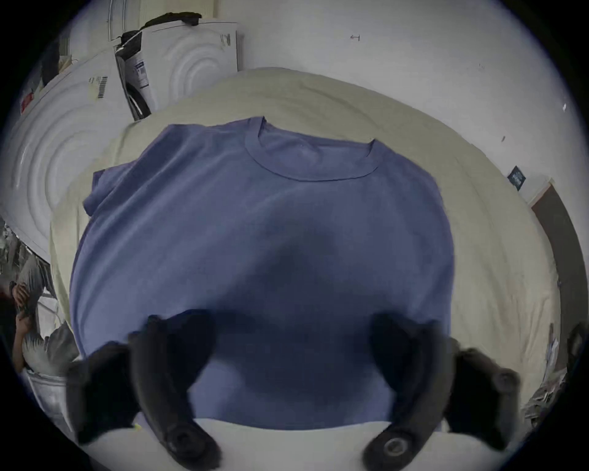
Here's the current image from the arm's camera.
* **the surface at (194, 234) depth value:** 13.9 cm
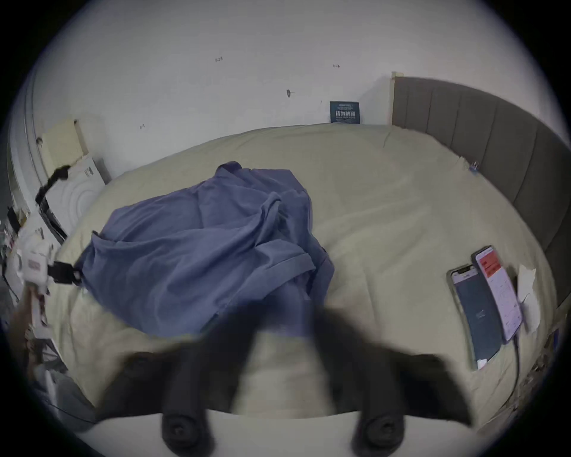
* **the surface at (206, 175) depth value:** 42.2 cm
